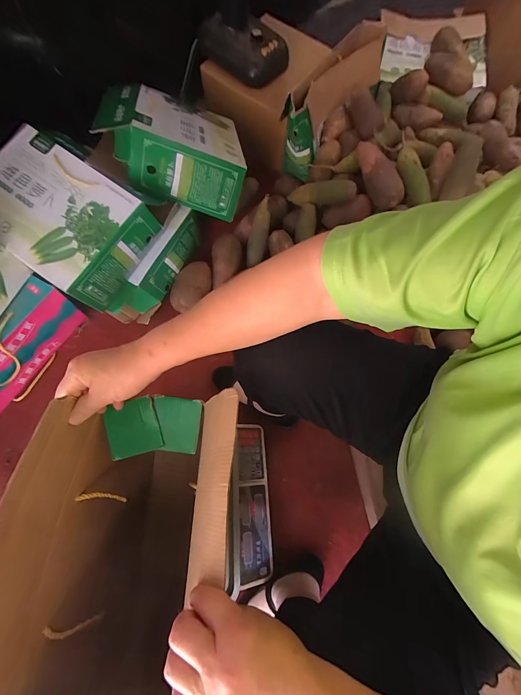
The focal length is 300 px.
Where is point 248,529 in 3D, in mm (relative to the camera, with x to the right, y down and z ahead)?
(-23, 387, 589)

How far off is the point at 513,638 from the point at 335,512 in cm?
51.0

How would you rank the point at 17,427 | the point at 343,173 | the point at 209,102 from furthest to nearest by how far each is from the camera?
1. the point at 209,102
2. the point at 343,173
3. the point at 17,427

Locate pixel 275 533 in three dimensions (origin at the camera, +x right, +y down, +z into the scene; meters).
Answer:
(0.037, 0.425, 0.631)

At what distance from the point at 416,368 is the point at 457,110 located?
3.753 feet

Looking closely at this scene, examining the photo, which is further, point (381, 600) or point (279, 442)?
point (279, 442)

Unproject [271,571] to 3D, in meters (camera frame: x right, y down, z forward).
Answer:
(0.025, 0.481, 0.585)

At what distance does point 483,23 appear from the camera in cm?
104.3

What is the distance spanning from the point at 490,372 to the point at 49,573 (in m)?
0.491

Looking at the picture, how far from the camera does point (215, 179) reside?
78.2 cm

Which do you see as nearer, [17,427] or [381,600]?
[381,600]

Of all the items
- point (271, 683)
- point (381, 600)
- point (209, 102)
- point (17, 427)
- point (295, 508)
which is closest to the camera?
point (271, 683)

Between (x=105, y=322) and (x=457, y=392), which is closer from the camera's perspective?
(x=457, y=392)

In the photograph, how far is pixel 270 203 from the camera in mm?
934

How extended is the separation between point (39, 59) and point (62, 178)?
435mm

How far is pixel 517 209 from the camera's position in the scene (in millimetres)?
168

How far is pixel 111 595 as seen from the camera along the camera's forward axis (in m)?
0.396

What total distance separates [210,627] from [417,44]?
5.347 feet

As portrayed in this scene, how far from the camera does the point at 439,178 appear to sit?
79.9 centimetres

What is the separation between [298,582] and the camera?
51.6 cm

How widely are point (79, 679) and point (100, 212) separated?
0.791m

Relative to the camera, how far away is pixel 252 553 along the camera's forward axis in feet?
1.888

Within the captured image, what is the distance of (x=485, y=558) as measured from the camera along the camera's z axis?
20.6cm
